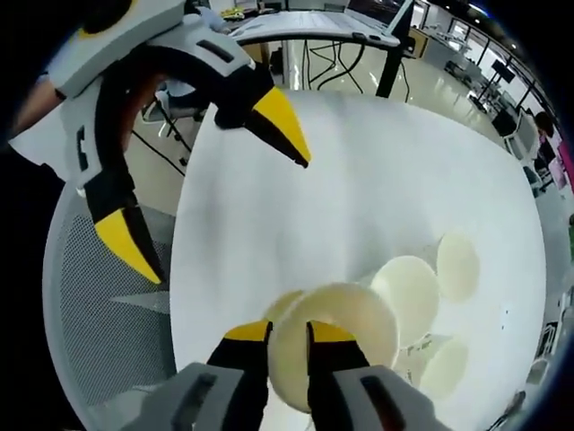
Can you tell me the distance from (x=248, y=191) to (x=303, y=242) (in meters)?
0.10

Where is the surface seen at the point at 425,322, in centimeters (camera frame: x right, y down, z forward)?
(11.3, 7.5, 11.1)

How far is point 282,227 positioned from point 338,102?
259 millimetres

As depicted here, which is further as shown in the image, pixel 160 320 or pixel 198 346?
pixel 160 320

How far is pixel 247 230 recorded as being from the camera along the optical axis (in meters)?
0.22

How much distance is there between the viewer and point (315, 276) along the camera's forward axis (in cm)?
20.1

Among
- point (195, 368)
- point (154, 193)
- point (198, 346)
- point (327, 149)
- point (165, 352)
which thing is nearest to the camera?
point (195, 368)

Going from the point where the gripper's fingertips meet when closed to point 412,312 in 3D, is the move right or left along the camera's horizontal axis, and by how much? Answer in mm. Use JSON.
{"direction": "right", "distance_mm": 90}

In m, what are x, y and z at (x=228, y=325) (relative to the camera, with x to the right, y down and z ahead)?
(-0.069, 0.108, 0.189)

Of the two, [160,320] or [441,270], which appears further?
[160,320]

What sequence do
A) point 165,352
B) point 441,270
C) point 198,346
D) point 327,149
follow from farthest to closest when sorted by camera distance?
1. point 165,352
2. point 327,149
3. point 198,346
4. point 441,270

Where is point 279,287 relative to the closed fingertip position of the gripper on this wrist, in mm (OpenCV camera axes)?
(-21, 7, 72)

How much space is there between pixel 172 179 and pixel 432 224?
55.80 inches

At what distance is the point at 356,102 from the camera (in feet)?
0.91

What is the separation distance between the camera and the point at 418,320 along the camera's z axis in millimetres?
114

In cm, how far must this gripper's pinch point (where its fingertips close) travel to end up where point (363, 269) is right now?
10.5

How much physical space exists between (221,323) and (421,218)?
0.29 m

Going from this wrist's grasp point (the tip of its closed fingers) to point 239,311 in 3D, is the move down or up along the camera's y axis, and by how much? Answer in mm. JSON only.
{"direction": "down", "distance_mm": 35}

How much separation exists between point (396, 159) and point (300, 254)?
208 millimetres

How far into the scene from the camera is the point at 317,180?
0.23 meters

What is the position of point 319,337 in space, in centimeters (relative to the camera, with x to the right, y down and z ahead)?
(1.7, 5.8, 9.0)

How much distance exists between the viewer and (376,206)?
220 mm

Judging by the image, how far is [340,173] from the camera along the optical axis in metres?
0.23

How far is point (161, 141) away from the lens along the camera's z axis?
122.5 cm

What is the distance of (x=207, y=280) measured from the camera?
0.20 metres

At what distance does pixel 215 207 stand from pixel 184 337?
0.17 metres

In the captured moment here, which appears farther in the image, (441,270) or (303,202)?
(303,202)
